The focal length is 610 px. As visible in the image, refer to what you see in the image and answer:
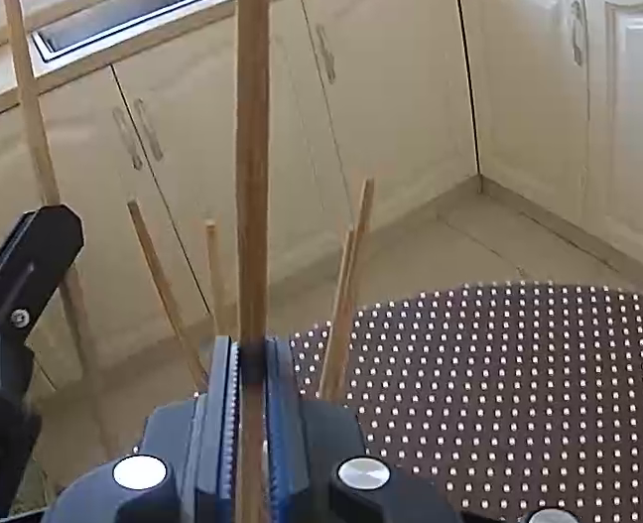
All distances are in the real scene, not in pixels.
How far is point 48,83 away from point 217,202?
43.9 centimetres

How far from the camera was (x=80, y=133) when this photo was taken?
106.9 cm

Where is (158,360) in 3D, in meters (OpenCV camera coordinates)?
(-0.378, 0.237, 1.400)

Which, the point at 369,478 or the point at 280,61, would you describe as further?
the point at 280,61

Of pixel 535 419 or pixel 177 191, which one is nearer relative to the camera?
pixel 535 419

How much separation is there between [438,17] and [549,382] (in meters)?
1.16

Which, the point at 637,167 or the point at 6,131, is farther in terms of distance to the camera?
the point at 637,167

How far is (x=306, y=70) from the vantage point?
1245 mm

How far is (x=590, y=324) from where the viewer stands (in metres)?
0.42

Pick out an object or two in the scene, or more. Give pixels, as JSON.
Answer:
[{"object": "sink", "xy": [129, 6]}]

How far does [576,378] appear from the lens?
39.1 centimetres

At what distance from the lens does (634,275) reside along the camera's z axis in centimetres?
128.5

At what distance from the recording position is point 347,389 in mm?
430

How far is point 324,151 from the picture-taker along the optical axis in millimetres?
1362

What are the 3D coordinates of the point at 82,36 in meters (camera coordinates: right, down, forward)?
(-0.492, -0.468, 1.154)

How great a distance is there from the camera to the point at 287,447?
92 mm

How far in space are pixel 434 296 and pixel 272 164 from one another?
880 mm
